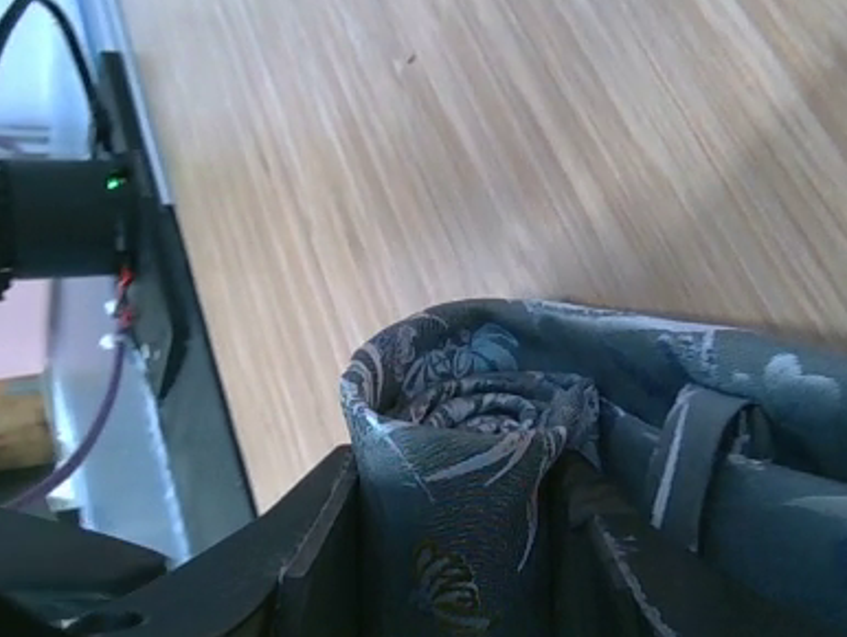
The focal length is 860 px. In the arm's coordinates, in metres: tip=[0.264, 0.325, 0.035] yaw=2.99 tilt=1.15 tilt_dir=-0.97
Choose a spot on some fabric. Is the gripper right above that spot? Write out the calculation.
Fabric: at (788, 501)
Spot straight below the gripper: (584, 447)
Gap right in the picture ≈ 0.058 m
Gap up in the picture ≈ 0.008 m, after correcting for the viewing angle (in raw pixels, the point is below the landing spot)
Picture right, in the arm's axes = (cos(yaw), sin(yaw)) = (cos(2.99), sin(2.99)) = (-0.989, 0.151)
Picture up, in the arm's axes = (-sin(yaw), cos(yaw)) = (-0.151, -0.989)
Move = gap right · picture right + gap up · picture up = 0.058 · (-0.989, 0.151) + 0.008 · (-0.151, -0.989) = (-0.059, 0.001) m
Goal = tip + move = (0.264, 0.325) + (-0.059, 0.001) = (0.205, 0.326) m
Length of the move = √((-0.059)² + 0.001²) = 0.059 m
Lined up (within 0.02 m)? 0.059 ≥ 0.02, so no
